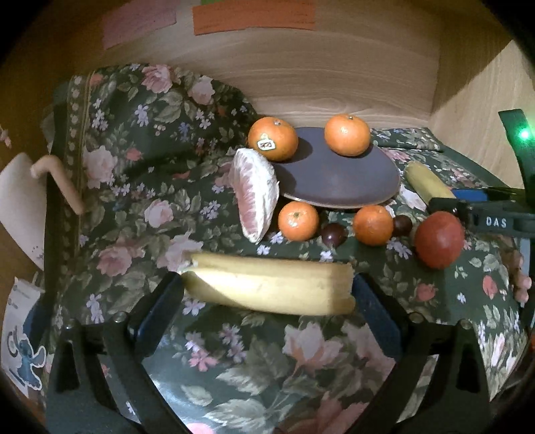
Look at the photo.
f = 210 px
Question: How wide is the pomelo wedge at <256, 197> from the gripper's point of view?
Answer: 4.1 cm

Question: How far is the red apple at <438, 239> from where the picture was taken?
Answer: 11.6 cm

Question: Looking at this photo, is the dark plate at <340, 180> or the pomelo wedge at <256, 197> farther from where the picture was taken?
Answer: the dark plate

Question: How far from the dark plate at <340, 180> is the pomelo wedge at <256, 197>?
Answer: 11.0 cm

